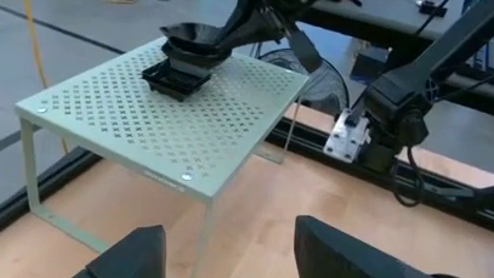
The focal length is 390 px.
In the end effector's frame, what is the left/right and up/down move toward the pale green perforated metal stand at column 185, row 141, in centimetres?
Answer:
left by 1.6 centimetres; down by 5.8 centimetres
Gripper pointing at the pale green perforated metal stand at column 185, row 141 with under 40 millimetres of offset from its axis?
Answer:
no
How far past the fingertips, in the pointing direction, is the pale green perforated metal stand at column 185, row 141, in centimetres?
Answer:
roughly 27.4 centimetres
